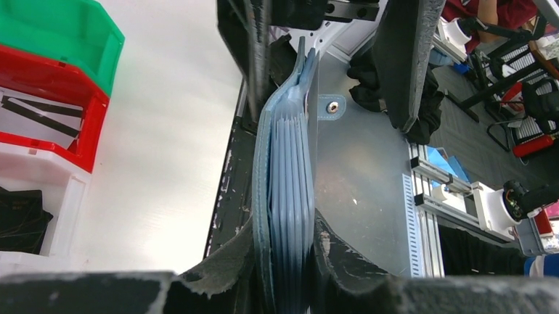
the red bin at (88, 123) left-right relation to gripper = left
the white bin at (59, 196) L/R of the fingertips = left
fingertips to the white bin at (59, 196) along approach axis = 15.1 centimetres
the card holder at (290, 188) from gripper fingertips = 5.0 centimetres
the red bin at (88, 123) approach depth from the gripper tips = 23.3 centimetres
